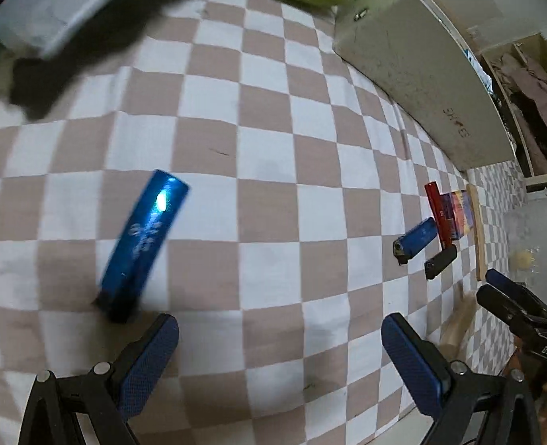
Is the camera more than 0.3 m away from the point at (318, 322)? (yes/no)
No
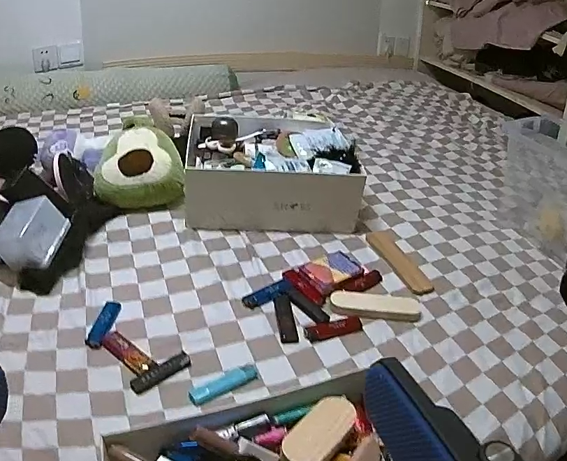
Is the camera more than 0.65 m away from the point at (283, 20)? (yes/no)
Yes
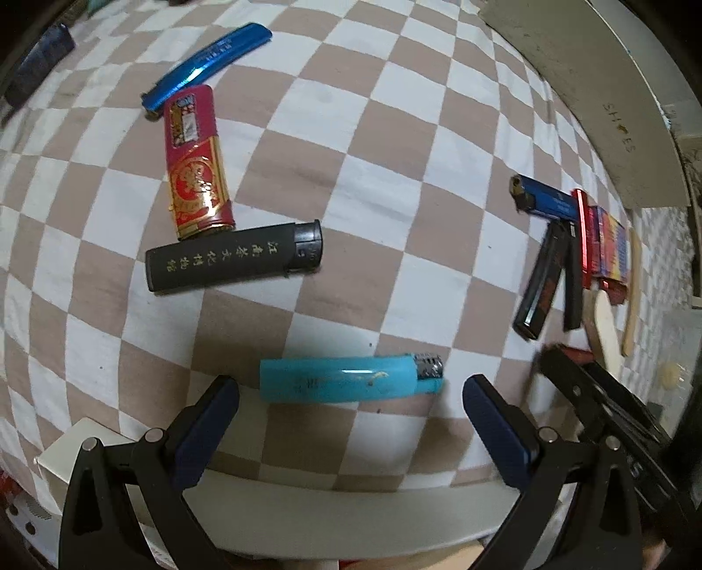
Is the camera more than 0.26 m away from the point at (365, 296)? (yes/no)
No
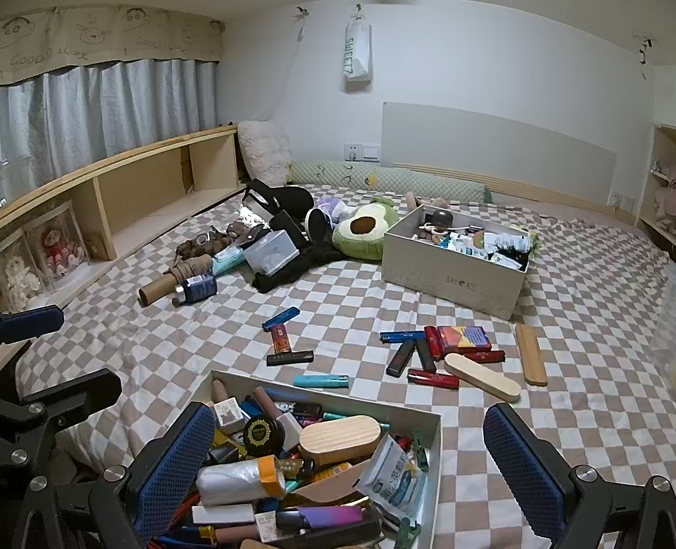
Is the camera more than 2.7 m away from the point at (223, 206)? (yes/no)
No
